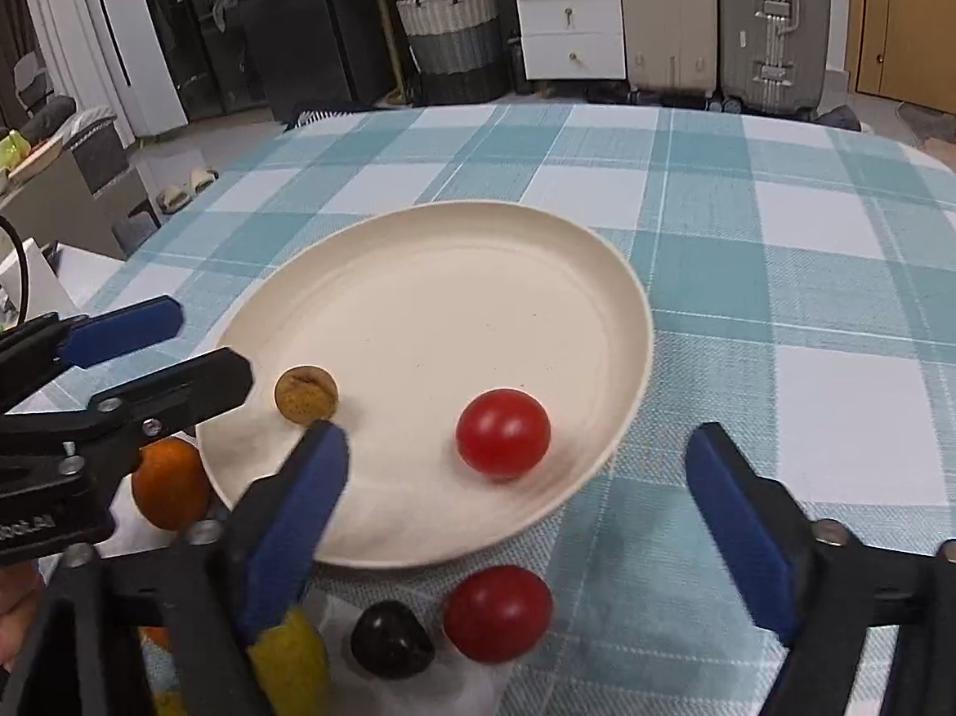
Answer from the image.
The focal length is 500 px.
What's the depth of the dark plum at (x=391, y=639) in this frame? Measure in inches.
4.9 inches

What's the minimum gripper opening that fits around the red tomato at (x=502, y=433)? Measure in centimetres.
3.4 centimetres

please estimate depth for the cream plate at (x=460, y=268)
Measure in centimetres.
28.1 centimetres

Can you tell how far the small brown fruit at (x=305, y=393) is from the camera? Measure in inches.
7.9 inches

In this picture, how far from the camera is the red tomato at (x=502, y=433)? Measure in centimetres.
16.7 centimetres

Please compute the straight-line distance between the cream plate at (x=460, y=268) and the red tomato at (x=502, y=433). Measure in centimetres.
13.3 centimetres

